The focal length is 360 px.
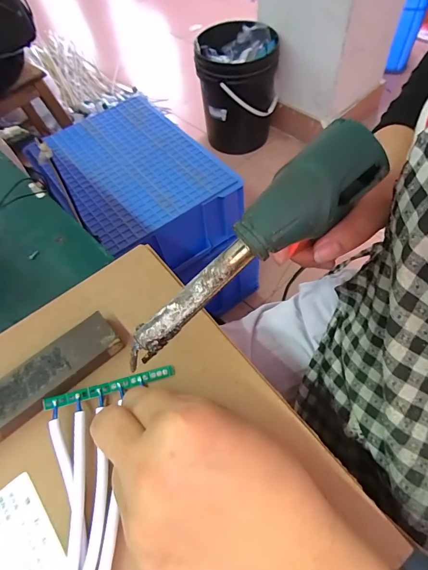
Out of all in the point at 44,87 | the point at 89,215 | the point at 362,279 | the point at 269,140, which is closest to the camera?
the point at 362,279

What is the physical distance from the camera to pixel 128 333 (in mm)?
252

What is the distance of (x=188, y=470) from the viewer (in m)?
0.139

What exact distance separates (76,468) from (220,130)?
5.269 feet

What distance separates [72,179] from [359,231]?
0.781 m

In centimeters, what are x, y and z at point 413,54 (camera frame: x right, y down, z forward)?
(110.9, -128.3, 199.1)

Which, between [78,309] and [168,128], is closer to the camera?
[78,309]

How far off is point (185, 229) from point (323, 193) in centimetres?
62.6

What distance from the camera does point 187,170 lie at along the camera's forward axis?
0.832 meters

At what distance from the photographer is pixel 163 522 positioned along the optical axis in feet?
0.448

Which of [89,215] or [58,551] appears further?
[89,215]

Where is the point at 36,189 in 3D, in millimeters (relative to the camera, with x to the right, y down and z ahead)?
(-174, -94, 351)

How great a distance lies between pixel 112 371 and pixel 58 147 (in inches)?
33.79

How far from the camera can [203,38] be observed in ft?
4.855

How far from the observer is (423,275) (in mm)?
180

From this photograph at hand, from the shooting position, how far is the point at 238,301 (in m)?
1.214

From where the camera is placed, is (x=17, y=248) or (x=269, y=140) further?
(x=269, y=140)

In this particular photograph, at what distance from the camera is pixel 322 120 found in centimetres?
160.3

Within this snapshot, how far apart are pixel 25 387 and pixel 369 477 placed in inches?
10.74

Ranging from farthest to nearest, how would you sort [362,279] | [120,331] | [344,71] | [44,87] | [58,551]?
[344,71] > [44,87] > [362,279] > [120,331] > [58,551]

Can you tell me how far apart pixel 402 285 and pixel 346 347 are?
121 millimetres

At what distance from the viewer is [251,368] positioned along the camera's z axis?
0.234m

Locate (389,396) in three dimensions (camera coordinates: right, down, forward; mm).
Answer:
(102, 65, 209)
